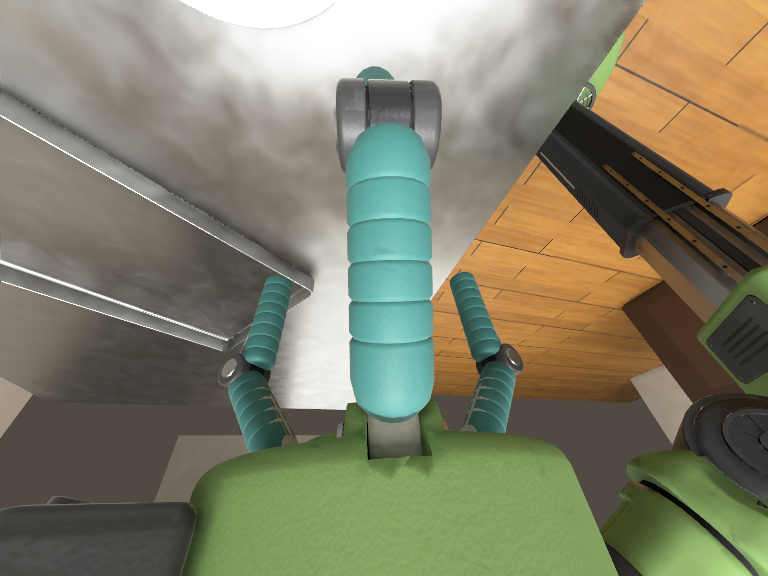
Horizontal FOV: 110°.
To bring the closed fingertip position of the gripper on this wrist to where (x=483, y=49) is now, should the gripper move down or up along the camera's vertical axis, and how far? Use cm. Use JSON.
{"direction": "up", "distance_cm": 21.7}

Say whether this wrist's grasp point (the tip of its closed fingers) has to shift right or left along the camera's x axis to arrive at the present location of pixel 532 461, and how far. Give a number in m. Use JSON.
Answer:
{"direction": "right", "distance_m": 0.028}

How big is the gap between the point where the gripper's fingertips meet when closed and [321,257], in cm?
36.8

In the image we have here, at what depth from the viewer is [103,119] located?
0.300 meters

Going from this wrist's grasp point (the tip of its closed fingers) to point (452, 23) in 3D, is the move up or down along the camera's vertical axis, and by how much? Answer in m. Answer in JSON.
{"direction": "up", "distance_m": 0.228}

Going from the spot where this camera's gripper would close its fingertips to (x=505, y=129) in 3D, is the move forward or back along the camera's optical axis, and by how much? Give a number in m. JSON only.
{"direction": "forward", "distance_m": 0.205}

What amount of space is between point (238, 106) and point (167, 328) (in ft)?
1.641

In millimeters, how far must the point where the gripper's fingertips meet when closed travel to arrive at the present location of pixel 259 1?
260

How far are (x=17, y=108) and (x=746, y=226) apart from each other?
3.226 feet

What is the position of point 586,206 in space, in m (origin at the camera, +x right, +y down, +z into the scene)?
(0.502, -0.202, 0.674)

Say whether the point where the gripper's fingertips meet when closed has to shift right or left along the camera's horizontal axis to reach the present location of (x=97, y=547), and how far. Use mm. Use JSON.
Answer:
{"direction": "left", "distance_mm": 28}

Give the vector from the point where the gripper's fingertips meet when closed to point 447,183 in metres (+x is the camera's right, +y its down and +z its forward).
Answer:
(0.095, -0.125, 0.256)

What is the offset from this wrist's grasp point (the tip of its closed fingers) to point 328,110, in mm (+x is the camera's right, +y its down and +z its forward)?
(-57, -177, 178)

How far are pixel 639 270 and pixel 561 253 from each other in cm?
74.3

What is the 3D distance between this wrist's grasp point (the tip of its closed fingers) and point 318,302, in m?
0.474

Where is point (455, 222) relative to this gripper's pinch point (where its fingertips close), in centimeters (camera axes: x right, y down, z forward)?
(12.1, -8.2, 31.0)

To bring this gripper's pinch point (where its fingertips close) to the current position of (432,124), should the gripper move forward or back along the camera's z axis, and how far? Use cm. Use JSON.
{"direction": "back", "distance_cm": 8.8}

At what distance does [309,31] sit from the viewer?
0.256 metres

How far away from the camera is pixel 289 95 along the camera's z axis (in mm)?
294

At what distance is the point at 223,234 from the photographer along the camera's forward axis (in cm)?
40.1
